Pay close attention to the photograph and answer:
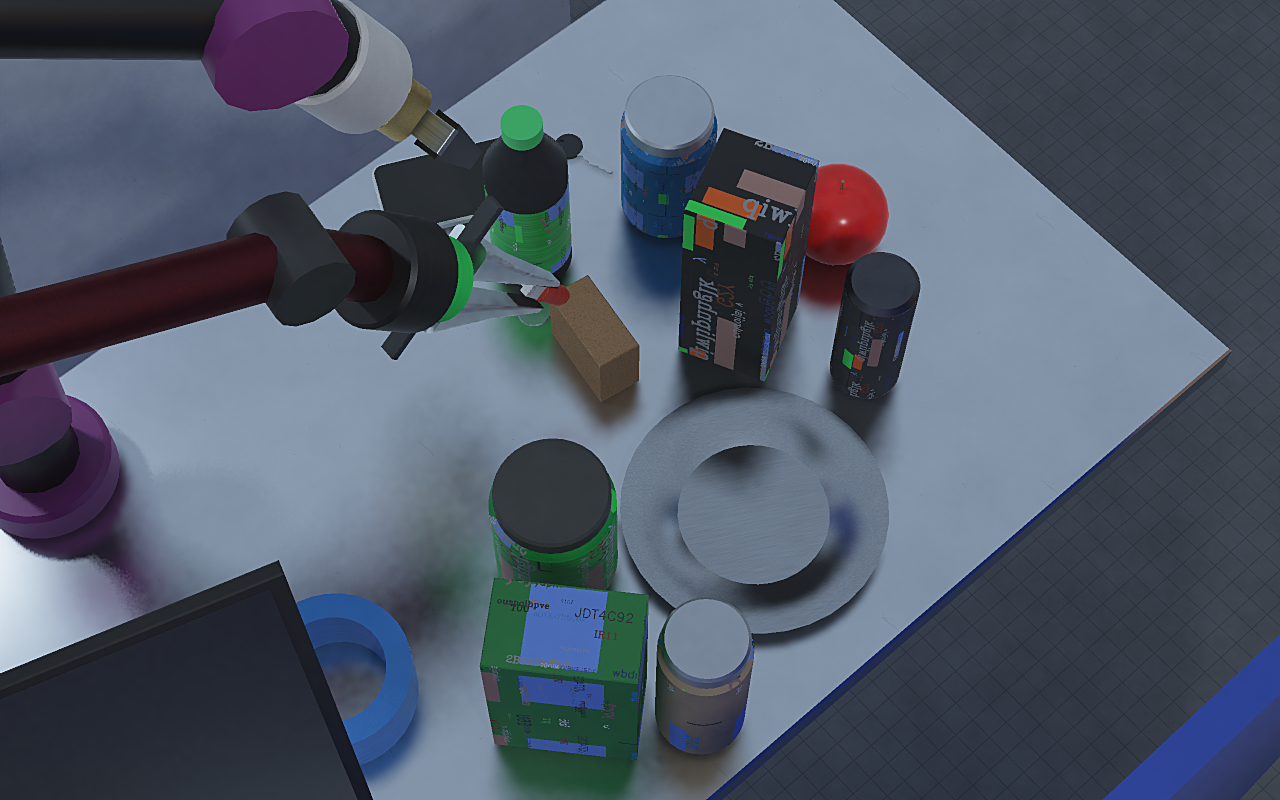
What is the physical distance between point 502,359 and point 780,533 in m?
0.253

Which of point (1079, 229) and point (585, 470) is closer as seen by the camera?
point (585, 470)

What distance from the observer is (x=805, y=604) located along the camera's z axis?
1466 mm

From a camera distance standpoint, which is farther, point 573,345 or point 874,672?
point 874,672

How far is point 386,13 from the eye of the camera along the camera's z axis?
1.971m

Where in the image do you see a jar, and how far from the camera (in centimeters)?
(703, 675), 129.9 centimeters

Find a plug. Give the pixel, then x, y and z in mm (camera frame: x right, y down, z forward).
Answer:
[547,294], at (-64, -73, 1428)

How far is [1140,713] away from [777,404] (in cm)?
103.0

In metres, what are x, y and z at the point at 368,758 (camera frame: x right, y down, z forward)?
(-0.187, 0.247, 1.419)

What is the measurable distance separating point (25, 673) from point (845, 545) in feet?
2.281

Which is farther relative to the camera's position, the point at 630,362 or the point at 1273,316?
the point at 1273,316

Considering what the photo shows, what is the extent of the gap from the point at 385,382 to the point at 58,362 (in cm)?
58.2

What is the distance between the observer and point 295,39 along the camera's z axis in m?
1.141

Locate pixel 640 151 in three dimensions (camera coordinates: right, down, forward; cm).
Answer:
(0.0, -18.4, 152.5)

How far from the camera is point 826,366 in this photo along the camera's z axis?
1.568m

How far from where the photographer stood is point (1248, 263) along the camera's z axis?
2654 millimetres

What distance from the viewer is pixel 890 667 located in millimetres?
2402

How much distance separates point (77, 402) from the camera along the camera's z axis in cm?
151.3

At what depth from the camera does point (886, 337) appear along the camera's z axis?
1.466m
